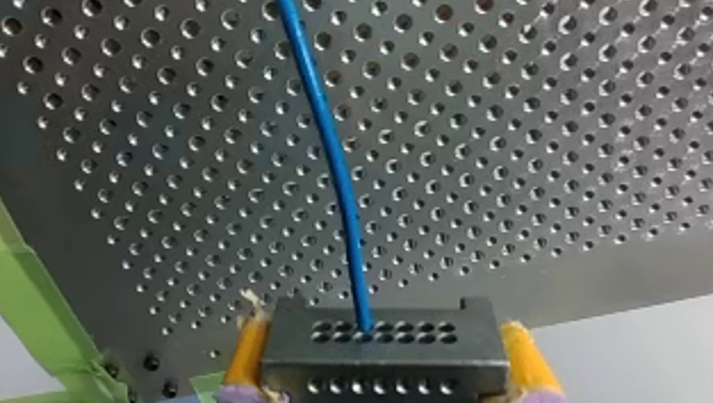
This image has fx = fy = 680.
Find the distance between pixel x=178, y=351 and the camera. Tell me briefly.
Maybe 467 millimeters.
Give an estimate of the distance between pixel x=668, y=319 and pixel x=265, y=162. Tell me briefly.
They're about 307 millimeters apart.
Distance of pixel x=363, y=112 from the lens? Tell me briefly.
368 millimeters.
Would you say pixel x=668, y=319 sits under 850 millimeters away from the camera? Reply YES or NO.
YES
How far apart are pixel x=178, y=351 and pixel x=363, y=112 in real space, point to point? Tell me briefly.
It comes to 219 millimeters.
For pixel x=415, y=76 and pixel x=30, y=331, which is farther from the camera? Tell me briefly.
pixel x=30, y=331
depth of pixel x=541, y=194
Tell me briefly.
Maybe 407 millimeters.
